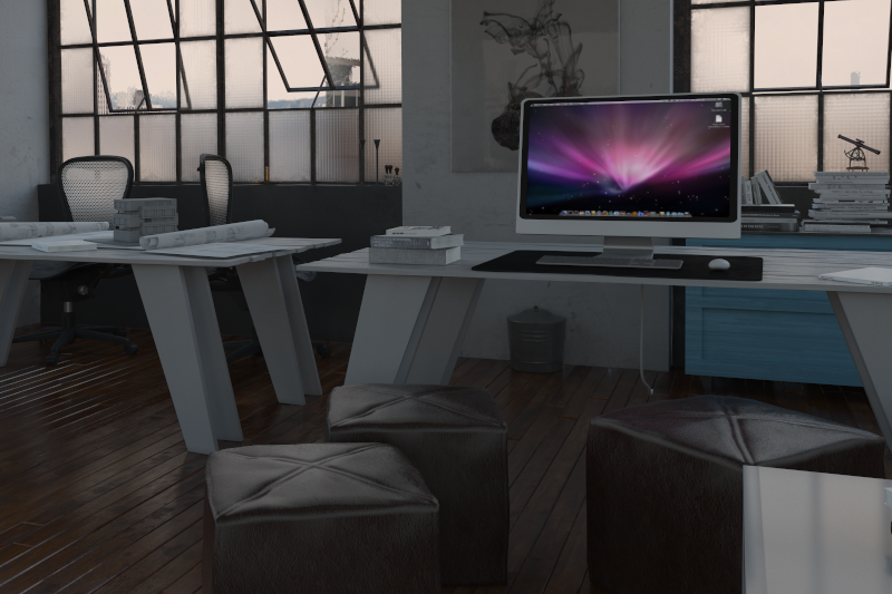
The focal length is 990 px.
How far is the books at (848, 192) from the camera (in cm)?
448.5
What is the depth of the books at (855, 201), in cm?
447.5
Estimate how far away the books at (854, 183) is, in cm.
446.9
